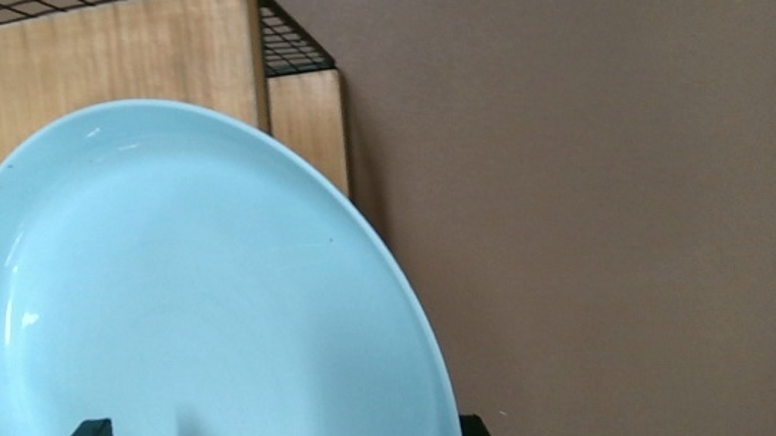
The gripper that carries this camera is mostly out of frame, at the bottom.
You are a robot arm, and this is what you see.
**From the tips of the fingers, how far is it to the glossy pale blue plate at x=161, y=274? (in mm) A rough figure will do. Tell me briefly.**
Around 56 mm, I'd say.

